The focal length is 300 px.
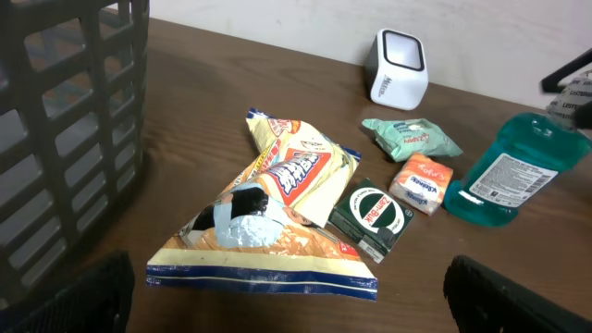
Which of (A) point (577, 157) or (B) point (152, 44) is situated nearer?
(A) point (577, 157)

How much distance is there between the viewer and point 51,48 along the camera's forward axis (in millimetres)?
122

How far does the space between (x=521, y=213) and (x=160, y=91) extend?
1.601 feet

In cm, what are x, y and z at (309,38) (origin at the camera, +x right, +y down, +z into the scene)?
(2.1, -23.9, 55.5)

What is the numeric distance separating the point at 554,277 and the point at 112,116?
1.420 ft

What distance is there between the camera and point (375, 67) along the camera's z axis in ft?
1.589

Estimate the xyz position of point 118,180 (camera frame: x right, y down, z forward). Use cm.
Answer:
(-12.7, 1.0, 21.2)

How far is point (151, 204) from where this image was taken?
26.1 cm

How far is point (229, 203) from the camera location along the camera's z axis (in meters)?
0.189

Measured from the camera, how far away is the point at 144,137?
317 mm

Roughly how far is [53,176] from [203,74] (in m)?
0.323

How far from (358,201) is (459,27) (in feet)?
1.486

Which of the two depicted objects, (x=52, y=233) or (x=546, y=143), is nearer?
(x=52, y=233)

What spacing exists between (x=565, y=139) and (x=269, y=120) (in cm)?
26.3

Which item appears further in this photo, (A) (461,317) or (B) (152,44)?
(B) (152,44)

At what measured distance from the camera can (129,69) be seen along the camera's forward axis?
16.8 centimetres

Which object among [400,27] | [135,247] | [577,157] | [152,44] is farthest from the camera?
[400,27]

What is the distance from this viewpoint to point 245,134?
0.360 meters

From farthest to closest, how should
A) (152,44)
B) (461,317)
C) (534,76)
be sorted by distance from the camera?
(534,76) → (152,44) → (461,317)

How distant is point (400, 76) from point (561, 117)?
234 mm

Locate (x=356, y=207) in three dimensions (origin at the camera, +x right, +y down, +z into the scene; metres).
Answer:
(0.055, 0.038, 0.284)

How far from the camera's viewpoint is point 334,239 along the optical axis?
198mm

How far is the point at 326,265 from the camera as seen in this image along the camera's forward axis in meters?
0.185
